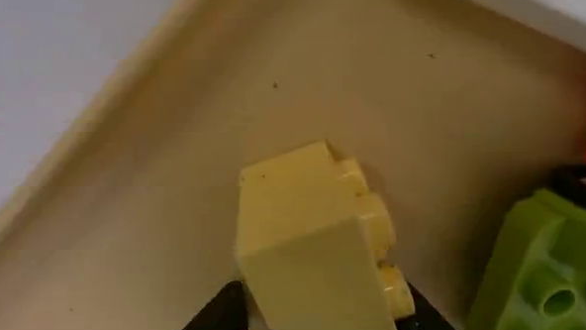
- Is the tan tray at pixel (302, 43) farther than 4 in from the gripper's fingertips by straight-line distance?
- No.
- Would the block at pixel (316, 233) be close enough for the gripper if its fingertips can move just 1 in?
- No.
